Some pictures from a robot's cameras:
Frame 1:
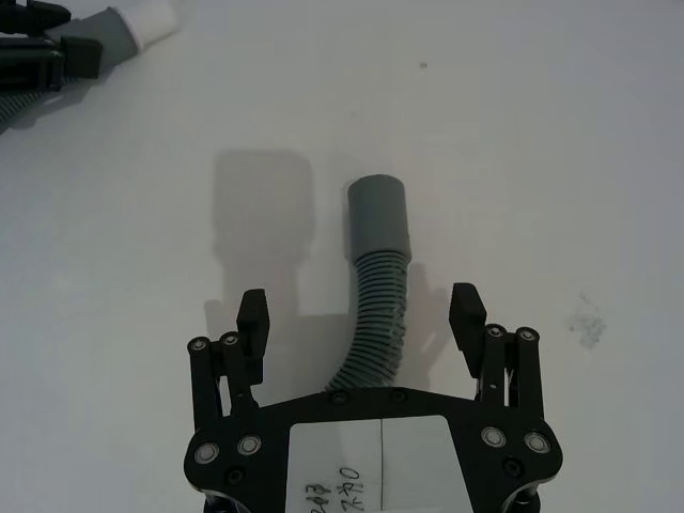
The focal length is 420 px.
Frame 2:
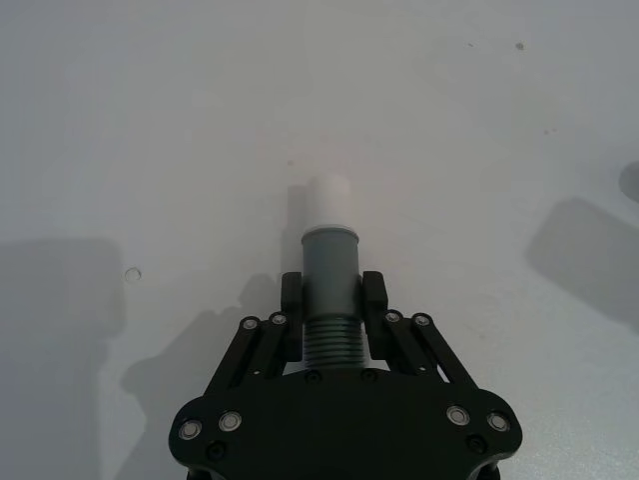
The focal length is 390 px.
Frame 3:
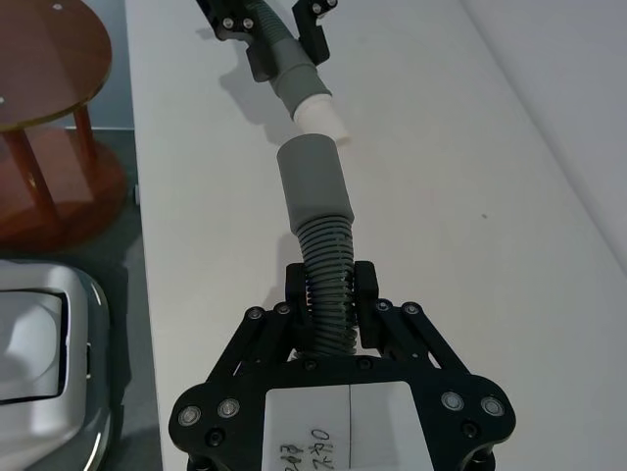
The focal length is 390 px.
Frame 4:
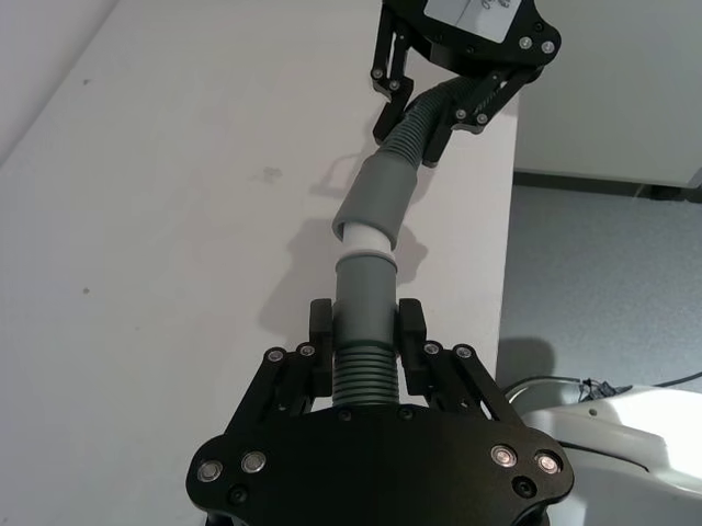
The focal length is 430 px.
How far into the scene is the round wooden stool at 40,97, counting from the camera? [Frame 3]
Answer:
About 70.4 centimeters.
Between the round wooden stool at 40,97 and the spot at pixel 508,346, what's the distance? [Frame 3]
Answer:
About 84.2 centimeters.
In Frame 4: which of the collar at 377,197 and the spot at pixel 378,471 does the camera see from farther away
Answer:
The collar at 377,197.
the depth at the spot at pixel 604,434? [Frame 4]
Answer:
About 57.9 centimeters.
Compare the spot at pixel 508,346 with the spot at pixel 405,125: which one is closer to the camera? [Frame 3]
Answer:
The spot at pixel 508,346.
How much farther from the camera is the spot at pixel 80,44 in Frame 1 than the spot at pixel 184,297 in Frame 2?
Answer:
2.8 centimeters.
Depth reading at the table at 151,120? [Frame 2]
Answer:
About 20.4 centimeters.
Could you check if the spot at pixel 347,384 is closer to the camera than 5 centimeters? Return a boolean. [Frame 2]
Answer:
False
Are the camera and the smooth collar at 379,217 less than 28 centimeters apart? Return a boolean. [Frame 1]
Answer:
True
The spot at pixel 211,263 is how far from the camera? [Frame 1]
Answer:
About 21.6 centimeters.
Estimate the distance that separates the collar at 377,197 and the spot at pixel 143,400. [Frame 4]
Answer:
About 22.7 centimeters.
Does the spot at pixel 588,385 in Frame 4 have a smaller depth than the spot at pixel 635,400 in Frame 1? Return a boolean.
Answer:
False
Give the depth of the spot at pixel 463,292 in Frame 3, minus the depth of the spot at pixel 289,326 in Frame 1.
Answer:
12.6 centimeters.
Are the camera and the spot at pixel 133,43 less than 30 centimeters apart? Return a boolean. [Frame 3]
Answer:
False
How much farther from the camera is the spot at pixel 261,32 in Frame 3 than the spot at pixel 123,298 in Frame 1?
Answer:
3.4 centimeters.
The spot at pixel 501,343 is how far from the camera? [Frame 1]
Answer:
About 14.6 centimeters.
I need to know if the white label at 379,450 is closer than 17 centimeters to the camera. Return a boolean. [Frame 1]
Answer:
True
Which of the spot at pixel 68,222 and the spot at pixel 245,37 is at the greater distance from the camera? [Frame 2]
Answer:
The spot at pixel 245,37.
